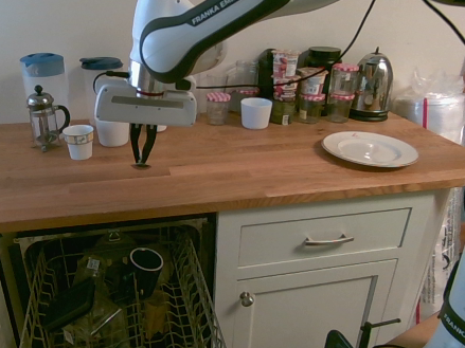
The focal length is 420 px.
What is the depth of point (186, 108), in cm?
84.0
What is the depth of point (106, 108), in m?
0.81
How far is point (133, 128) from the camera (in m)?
0.85
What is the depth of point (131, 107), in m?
0.82
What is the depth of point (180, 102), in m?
0.83
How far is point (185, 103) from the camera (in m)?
0.83
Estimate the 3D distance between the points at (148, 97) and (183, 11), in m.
0.17
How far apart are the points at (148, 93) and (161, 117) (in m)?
0.06
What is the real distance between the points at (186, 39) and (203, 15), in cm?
4.2
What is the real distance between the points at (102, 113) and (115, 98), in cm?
4.0
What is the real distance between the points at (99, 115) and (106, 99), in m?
0.04
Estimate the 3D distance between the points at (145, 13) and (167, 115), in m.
0.20
